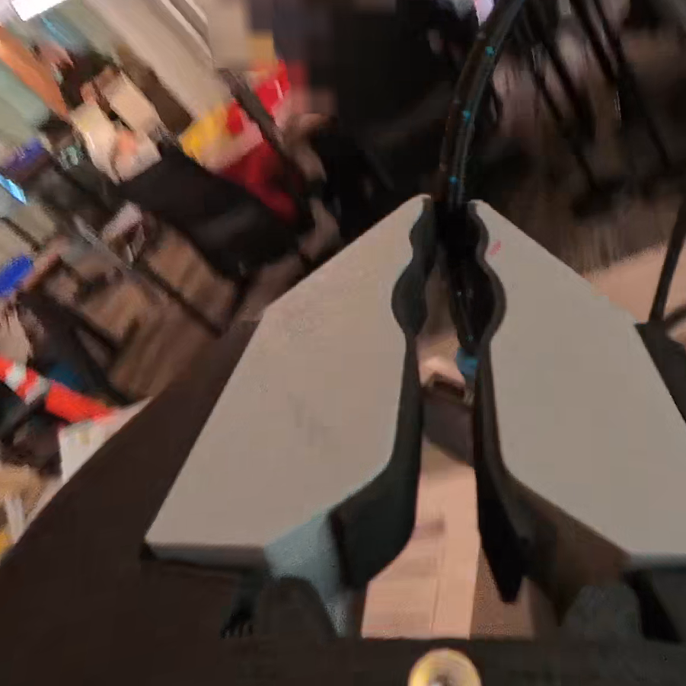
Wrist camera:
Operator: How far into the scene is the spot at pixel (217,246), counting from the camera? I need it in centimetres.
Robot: 276.5 cm
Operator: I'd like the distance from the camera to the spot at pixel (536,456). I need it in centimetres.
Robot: 7.4 cm
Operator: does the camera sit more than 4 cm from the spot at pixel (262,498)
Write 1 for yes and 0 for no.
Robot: 1
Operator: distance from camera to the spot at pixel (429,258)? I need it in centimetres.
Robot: 12.5 cm
